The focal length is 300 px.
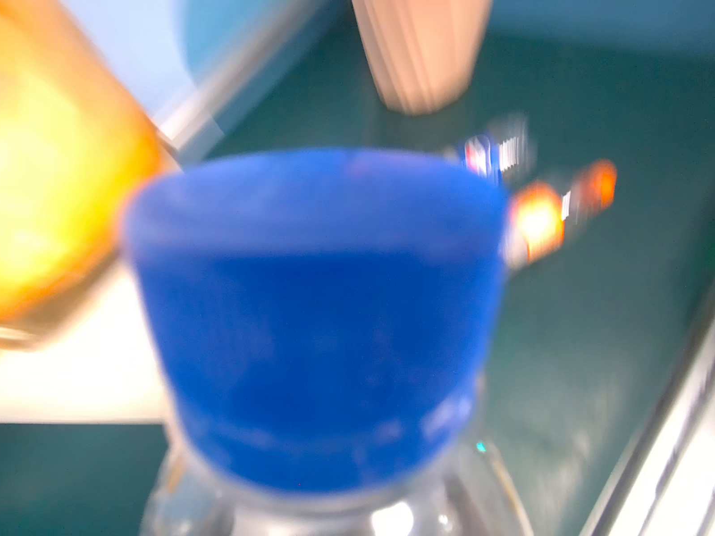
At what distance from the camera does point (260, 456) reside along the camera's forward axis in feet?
0.788

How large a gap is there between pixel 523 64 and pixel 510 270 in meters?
0.341

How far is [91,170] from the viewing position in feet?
0.454

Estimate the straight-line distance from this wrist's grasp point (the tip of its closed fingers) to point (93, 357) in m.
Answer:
0.174

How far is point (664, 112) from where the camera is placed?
420 millimetres

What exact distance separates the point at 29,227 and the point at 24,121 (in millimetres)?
39

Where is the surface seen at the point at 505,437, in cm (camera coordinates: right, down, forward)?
(14.0, 15.1, 28.4)

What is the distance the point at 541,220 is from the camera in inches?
12.24

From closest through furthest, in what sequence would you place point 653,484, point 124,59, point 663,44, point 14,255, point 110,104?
point 14,255
point 110,104
point 653,484
point 124,59
point 663,44

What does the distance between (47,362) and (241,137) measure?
0.504 meters

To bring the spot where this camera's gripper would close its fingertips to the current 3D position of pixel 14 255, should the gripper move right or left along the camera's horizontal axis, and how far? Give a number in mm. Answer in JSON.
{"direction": "left", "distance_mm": 135}

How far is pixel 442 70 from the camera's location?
1.432 feet

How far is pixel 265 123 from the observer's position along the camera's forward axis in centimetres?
57.4

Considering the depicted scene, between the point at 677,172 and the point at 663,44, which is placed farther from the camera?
the point at 663,44

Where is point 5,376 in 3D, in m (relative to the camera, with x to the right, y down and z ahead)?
(-0.187, 0.053, 0.141)

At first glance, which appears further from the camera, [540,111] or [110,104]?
[540,111]

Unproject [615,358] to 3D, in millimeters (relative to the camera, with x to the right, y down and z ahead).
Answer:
(247, 82, 301)

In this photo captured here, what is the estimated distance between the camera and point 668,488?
0.824ft

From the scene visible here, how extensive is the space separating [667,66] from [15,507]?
1.001 m

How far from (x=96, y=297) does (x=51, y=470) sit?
0.388 metres

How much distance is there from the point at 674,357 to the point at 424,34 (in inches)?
16.21

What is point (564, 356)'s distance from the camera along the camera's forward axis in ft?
1.014

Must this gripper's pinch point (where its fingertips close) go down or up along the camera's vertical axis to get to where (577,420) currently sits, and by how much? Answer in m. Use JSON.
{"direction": "down", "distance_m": 0.074}

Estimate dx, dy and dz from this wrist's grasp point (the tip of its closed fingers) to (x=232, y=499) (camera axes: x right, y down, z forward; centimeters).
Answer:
(-5.0, 4.0, 3.7)

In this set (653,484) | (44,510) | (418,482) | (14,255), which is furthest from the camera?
(44,510)

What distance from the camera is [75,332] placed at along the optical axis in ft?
0.497
